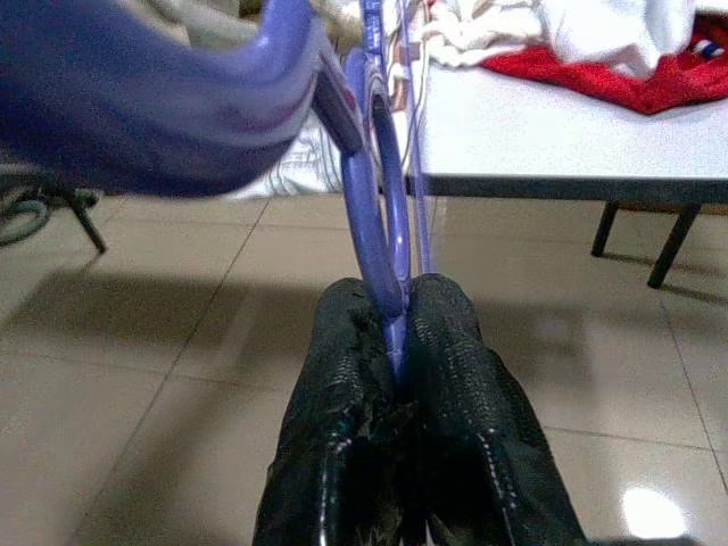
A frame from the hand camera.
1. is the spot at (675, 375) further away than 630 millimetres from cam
yes
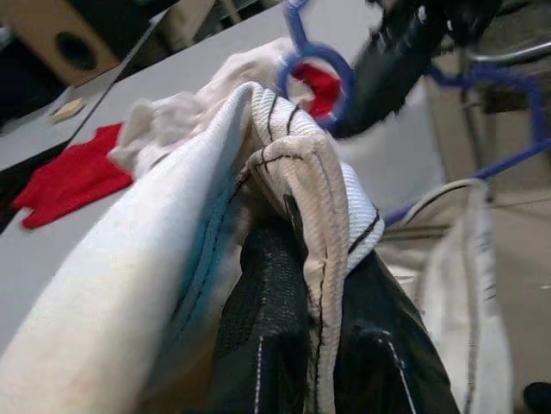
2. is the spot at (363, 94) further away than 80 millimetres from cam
yes
